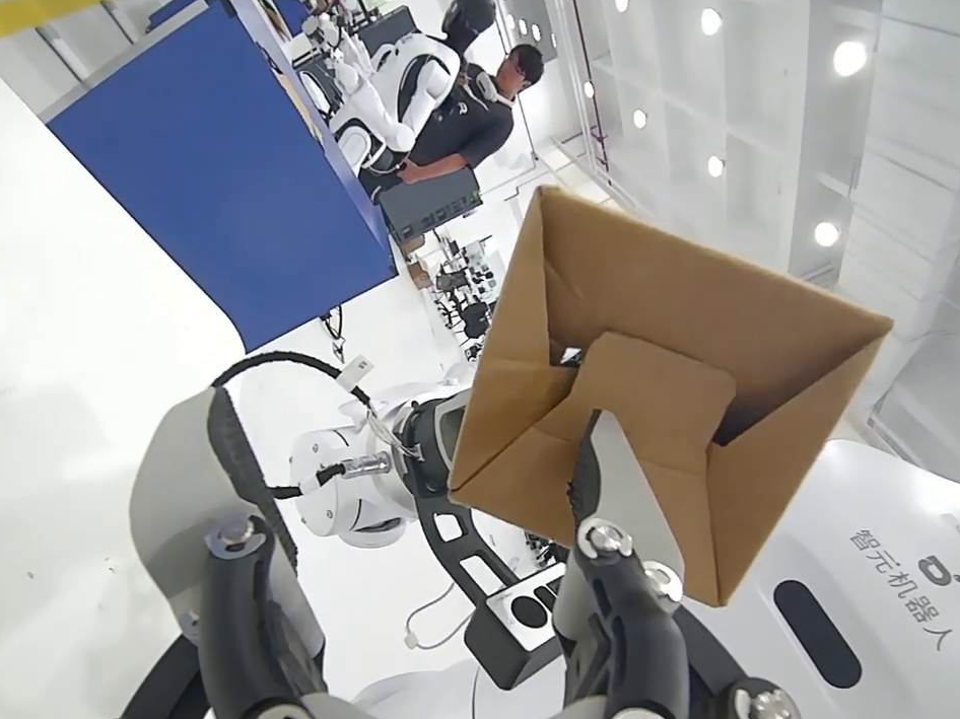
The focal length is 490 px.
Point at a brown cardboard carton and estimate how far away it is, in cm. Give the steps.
Position in the image: (726, 369)
Edges: (490, 333), (808, 465)
Size in the image = √((808 − 490)² + (465 − 333)²) = 344 px
True size ≈ 8.3 cm
Depth = focal length × true size ÷ size in the image = 490 × 8.3 ÷ 344 = 11.8 cm
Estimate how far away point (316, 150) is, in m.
0.958
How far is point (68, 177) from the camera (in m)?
0.429
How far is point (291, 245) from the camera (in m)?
1.095
